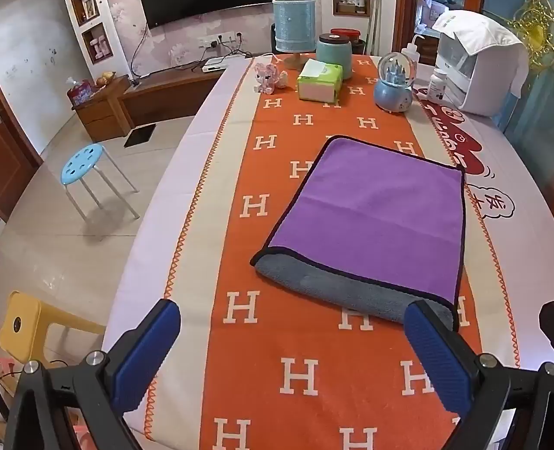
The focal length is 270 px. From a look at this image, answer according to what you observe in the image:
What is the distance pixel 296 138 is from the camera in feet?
1.809

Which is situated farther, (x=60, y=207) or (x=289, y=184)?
(x=60, y=207)

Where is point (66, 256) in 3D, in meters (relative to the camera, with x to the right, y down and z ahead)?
(-1.450, 0.215, 1.403)

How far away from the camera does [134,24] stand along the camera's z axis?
5.426 ft

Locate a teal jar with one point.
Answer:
(334, 52)

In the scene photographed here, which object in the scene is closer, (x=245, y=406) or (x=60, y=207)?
(x=245, y=406)

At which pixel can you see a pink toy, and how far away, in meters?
[267, 78], 0.659 meters

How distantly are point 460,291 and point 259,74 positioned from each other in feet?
2.291

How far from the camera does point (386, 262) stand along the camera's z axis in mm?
358

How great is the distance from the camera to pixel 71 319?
0.865m

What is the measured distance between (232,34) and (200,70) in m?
0.423

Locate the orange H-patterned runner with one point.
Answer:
(273,366)

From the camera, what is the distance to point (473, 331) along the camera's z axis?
0.914 feet

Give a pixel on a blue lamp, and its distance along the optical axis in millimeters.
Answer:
(293, 26), 660 millimeters

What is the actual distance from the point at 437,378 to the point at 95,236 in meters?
1.881

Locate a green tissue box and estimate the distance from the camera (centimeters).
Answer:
(319, 83), 59.5 centimeters

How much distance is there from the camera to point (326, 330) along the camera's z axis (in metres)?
0.317

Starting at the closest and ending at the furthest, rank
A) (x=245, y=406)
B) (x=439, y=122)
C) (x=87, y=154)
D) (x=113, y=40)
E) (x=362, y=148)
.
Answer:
(x=245, y=406), (x=362, y=148), (x=439, y=122), (x=87, y=154), (x=113, y=40)

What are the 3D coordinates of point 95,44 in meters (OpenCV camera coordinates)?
(-1.802, -1.757, 1.684)

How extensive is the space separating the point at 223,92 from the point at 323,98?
31.3 cm

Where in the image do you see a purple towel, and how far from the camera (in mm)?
[373, 215], 408 mm

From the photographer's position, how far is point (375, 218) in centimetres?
40.4

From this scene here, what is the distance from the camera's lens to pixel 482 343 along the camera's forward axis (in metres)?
0.265
